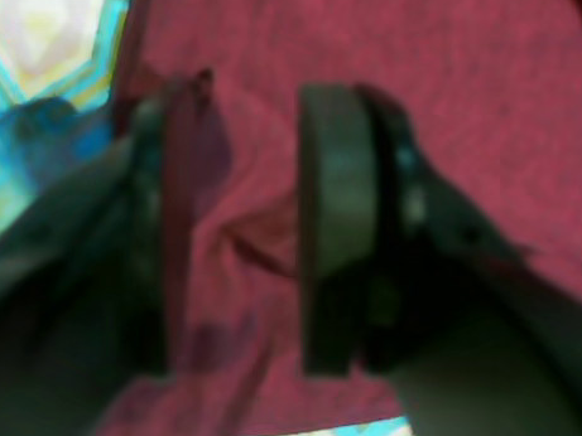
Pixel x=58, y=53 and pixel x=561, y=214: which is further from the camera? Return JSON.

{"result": "pixel x=561, y=214"}

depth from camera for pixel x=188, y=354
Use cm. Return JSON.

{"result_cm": 19.7}

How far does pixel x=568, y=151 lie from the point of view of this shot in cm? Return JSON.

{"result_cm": 24.0}

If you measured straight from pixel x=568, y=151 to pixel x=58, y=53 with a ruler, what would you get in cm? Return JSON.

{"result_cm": 17.2}

